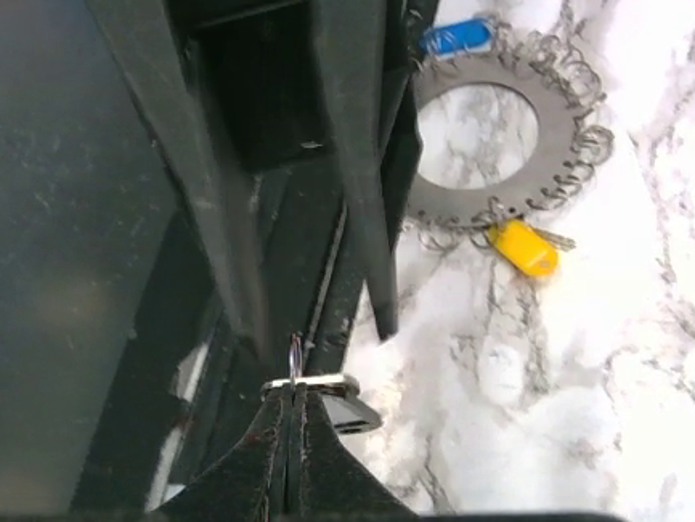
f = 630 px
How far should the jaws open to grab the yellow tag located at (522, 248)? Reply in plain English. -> 2.3cm, roughly.
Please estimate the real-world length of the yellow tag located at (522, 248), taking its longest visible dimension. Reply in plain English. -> Somewhere around 4.3cm.
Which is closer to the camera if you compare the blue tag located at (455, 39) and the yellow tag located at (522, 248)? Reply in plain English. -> It looks like the yellow tag is nearer.
